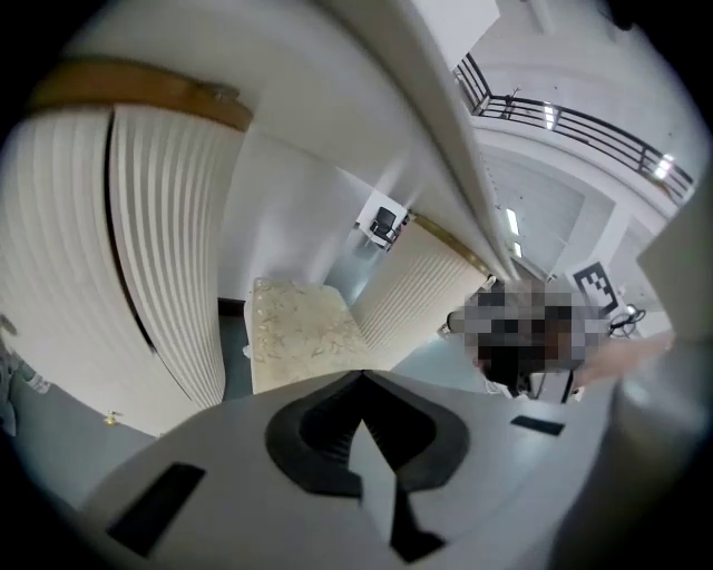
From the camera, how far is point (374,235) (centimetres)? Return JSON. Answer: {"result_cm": 345.8}
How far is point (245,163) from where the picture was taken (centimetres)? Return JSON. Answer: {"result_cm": 33.3}
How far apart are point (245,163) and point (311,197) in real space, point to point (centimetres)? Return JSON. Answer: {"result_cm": 21.9}
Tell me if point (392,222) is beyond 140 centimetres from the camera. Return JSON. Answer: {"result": true}
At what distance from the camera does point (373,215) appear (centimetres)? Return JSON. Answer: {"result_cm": 345.1}
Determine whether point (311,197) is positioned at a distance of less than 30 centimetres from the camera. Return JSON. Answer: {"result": false}
